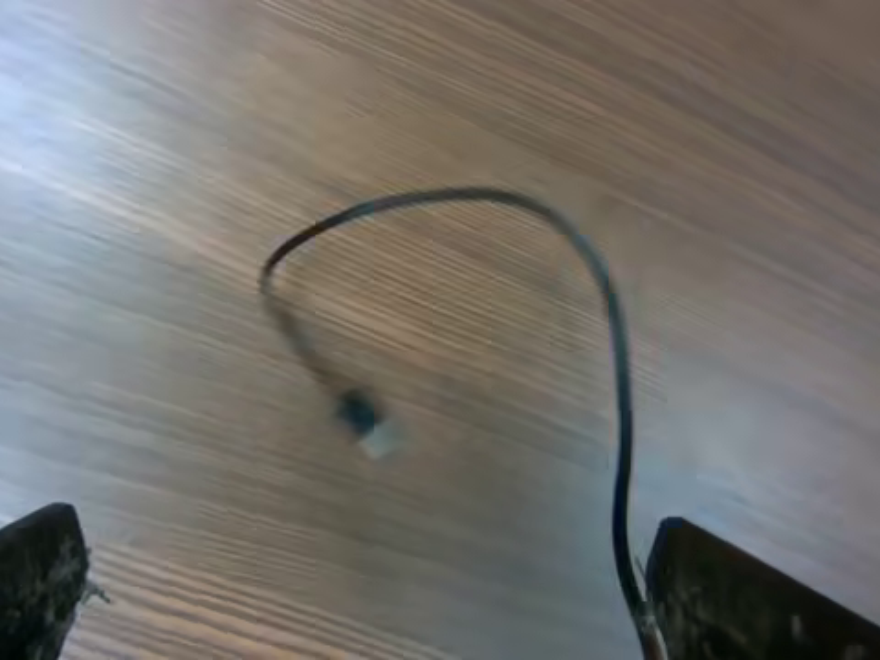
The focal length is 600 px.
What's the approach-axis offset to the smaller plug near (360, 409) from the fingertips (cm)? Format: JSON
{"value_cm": 14.3}
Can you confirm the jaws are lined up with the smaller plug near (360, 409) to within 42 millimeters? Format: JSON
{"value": false}
